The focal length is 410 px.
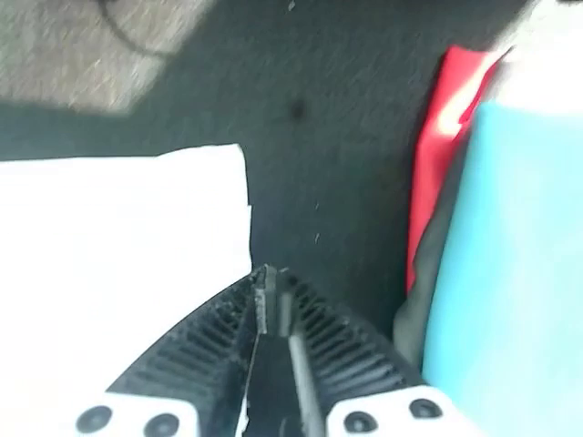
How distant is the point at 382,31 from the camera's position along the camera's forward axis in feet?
0.68

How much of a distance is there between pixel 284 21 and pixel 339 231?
110 millimetres

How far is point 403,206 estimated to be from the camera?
212 millimetres

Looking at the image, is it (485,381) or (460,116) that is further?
(460,116)

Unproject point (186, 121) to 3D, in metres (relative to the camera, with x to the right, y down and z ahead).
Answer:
(-0.052, -0.047, 0.214)

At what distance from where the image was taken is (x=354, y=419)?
7.6cm

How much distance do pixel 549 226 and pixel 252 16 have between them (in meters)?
0.16

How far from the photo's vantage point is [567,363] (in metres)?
0.14

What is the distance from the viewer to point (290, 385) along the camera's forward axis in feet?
0.72

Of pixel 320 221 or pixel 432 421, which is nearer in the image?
pixel 432 421

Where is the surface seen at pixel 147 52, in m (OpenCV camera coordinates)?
(-0.072, -0.082, 0.213)

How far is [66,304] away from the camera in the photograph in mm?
219

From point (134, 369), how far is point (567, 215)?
14.6 cm

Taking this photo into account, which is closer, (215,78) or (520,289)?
(520,289)

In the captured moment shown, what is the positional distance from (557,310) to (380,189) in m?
0.09

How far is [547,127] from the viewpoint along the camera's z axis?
14.6cm

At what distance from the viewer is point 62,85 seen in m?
0.22
